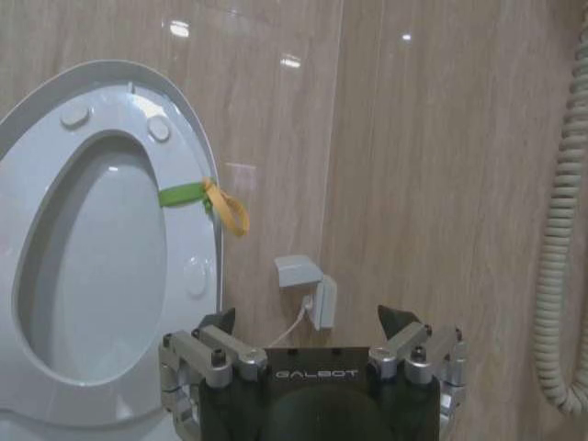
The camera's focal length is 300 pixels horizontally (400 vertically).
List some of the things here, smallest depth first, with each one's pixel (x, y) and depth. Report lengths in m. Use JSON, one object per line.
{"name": "beige coiled hose", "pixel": [563, 202], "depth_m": 0.237}
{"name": "white toilet seat", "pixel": [43, 137], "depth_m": 0.469}
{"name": "green and yellow strap", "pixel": [232, 213], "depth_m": 0.502}

